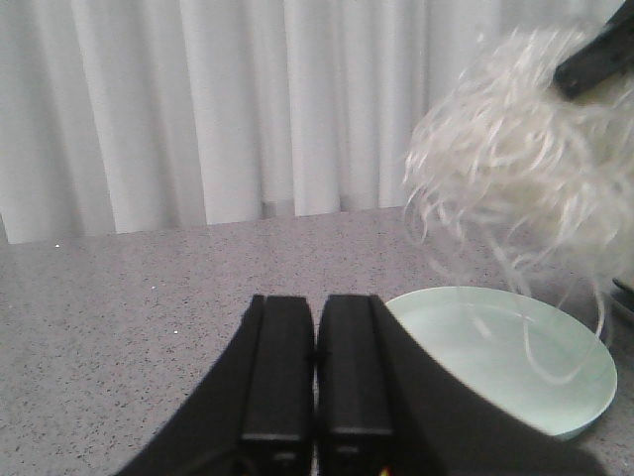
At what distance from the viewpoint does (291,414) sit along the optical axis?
0.07 meters

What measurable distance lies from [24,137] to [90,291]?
0.896 feet

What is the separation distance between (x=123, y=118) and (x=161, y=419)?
45.3 centimetres

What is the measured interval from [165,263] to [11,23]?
373 mm

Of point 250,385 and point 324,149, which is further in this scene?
point 324,149

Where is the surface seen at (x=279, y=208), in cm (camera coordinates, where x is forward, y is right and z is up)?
(77.0, -6.0, 1.2)

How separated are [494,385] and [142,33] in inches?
23.61

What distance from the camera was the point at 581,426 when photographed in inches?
11.74

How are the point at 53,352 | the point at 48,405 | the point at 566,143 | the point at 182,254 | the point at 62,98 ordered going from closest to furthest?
the point at 566,143, the point at 48,405, the point at 53,352, the point at 182,254, the point at 62,98

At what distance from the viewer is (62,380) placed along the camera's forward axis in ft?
1.34

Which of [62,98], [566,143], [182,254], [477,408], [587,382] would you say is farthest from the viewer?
[62,98]

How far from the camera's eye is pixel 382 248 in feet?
2.00

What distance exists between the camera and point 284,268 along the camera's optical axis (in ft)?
1.89

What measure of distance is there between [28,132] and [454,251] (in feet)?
1.95

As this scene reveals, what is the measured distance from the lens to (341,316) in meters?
0.11

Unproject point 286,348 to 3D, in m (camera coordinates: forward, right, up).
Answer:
(0.092, -0.006, -0.025)

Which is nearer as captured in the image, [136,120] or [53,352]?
[53,352]

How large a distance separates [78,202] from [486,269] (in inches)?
23.29

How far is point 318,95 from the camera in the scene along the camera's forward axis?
2.243 ft

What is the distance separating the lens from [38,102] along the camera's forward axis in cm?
67.8

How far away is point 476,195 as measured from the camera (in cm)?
28.4

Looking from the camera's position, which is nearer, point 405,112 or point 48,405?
point 48,405

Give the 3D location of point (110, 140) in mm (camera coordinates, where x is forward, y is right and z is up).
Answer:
(678, -288, 105)
